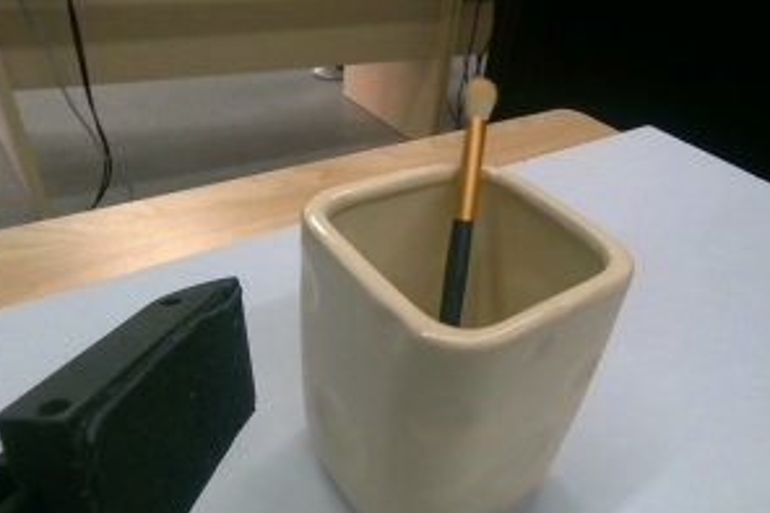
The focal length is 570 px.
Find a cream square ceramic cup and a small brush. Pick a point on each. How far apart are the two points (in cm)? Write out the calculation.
Cream square ceramic cup: at (464, 358), depth: about 13.5 cm
Small brush: at (466, 196), depth: about 19.8 cm
Gap in the image plane: about 4.9 cm
Depth gap = 19.8 - 13.5 = 6.3 cm
Total distance = sqrt(gap in the image plane^2 + depth gap^2) = sqrt(4.9^2 + 6.3^2) = 8.0 cm
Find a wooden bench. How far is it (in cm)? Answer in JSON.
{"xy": [154, 29], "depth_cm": 126.2}
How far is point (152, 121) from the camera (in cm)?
185.0
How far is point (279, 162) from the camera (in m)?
1.776
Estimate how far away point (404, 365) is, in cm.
14.1
